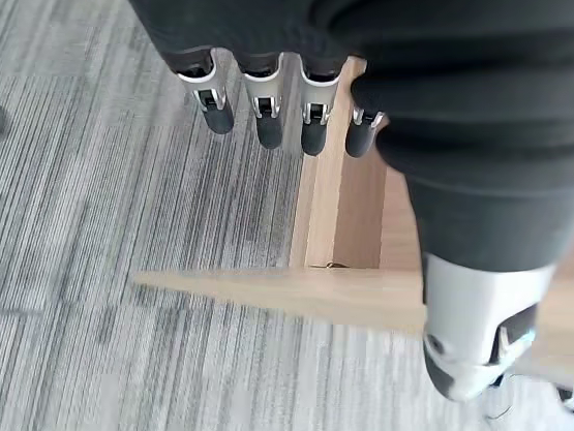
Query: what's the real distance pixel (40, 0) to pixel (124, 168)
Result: 29.9 cm
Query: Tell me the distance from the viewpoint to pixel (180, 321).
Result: 63.8 cm
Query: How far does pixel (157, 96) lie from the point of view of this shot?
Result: 66.6 cm
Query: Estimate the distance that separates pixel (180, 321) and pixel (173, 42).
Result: 63.4 cm
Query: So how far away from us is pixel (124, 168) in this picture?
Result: 60.6 cm
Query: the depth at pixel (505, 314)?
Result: 6.2 cm
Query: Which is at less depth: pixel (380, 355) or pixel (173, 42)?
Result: Pixel (173, 42)
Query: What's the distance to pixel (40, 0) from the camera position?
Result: 55.5 cm
